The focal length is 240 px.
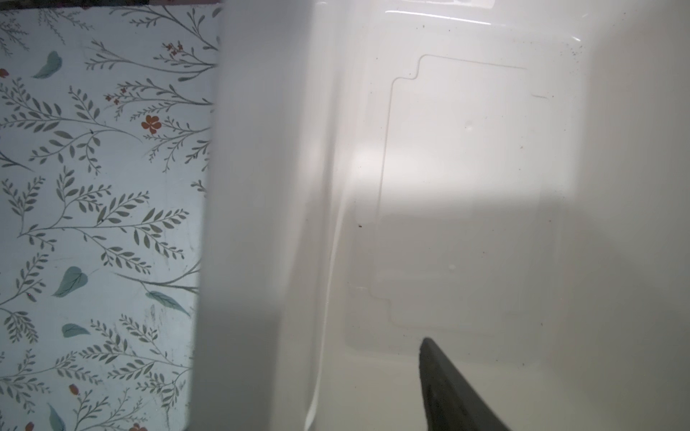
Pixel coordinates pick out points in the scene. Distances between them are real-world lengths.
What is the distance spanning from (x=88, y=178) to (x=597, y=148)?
0.435 m

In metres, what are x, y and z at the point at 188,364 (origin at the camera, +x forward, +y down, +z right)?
(0.211, 0.121, -0.136)

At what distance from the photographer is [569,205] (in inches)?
8.28

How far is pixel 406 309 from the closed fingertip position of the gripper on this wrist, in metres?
0.130

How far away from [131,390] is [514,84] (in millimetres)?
414

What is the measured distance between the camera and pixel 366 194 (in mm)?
207

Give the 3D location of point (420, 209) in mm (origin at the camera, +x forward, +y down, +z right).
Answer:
(208, -5, 65)

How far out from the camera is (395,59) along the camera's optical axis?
0.205 meters

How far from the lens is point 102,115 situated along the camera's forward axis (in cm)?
20.2

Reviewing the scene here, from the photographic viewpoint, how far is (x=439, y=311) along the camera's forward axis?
0.210 meters

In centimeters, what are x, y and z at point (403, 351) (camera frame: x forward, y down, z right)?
(21.1, 11.0, 5.0)

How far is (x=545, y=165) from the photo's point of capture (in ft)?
0.689

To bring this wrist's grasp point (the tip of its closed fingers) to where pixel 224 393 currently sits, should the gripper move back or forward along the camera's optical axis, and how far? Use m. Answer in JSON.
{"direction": "back", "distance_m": 0.022}

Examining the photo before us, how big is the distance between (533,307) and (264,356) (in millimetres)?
227

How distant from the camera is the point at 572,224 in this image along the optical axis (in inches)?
8.30

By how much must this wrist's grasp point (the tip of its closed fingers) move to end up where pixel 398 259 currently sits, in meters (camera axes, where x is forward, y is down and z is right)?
(0.115, -0.016, 0.046)

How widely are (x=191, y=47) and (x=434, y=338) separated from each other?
309 millimetres

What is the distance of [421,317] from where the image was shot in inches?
8.27

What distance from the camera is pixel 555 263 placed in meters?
0.211

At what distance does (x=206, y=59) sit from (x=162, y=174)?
0.098 metres

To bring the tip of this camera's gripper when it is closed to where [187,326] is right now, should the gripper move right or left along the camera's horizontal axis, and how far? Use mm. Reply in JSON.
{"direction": "left", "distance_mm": 136}

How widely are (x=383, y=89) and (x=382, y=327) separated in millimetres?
190
